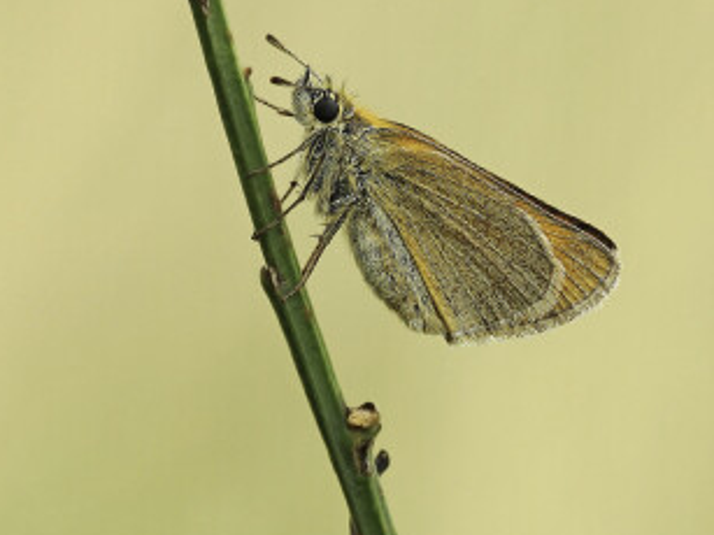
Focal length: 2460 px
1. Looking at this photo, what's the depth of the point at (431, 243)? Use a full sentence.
From the viewpoint of this photo, the point at (431, 243) is 130mm away.
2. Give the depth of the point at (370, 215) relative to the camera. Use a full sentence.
From the lens, the point at (370, 215) is about 129mm away.
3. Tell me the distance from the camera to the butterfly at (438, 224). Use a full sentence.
From the lens, the butterfly at (438, 224) is about 129mm away.
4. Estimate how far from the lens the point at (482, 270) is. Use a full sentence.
The distance from the camera to the point at (482, 270) comes out to 130mm.
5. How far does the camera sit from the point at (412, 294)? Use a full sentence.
In this image, the depth of the point at (412, 294) is roughly 130mm.
